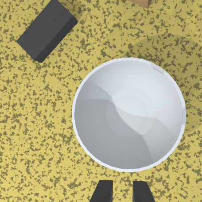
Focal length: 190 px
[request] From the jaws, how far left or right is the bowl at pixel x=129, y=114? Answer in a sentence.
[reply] Laterally, the bowl at pixel x=129, y=114 lies away from the gripper tips by 7 millimeters to the right.
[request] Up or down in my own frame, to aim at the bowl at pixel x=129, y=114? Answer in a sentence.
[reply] Aiming the end effector at the bowl at pixel x=129, y=114 requires, in the camera image, a move up.
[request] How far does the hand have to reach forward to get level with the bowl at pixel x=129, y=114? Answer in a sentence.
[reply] Moving straight along its axis, the tool tip reaches the level of the bowl at pixel x=129, y=114 after 111 millimeters.
